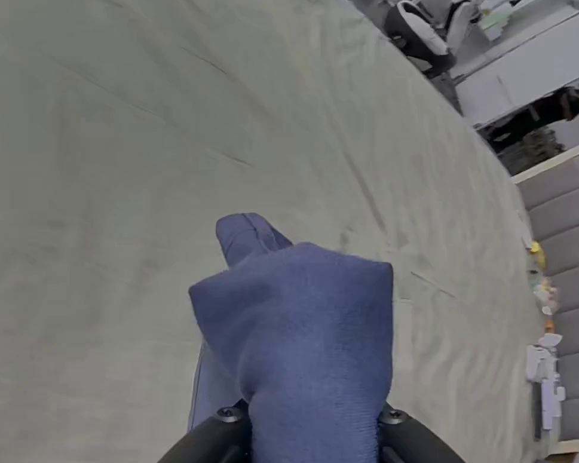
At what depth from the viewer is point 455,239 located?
1.982 ft

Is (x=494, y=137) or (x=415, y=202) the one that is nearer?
(x=415, y=202)

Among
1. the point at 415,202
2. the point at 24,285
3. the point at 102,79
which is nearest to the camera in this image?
the point at 24,285

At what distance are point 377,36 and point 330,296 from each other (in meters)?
0.94

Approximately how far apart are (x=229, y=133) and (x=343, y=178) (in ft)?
0.54

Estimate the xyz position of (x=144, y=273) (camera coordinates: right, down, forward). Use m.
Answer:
(-0.105, 0.030, 0.231)

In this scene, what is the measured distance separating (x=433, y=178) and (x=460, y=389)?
0.40 metres

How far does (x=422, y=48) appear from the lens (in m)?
2.42

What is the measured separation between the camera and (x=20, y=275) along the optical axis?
0.575 ft

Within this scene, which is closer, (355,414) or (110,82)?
(355,414)

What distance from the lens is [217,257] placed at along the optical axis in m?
0.27

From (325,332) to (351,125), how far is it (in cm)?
45.7

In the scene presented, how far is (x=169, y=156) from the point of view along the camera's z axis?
28.1 cm

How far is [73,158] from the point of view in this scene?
0.742 feet

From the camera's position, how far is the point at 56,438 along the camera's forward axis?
0.15 metres

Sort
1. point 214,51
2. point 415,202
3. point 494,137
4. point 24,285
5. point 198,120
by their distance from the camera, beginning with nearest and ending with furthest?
point 24,285, point 198,120, point 214,51, point 415,202, point 494,137

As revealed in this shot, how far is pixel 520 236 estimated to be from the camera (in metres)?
0.99

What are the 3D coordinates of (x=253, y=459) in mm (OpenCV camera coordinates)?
(-11, 61, 78)

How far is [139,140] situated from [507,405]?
2.487 feet

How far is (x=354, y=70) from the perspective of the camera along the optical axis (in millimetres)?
603

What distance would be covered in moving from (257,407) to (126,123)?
10.37 inches

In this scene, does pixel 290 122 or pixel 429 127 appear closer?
pixel 290 122

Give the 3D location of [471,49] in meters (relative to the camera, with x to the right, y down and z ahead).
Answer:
(2.098, -2.203, 3.288)
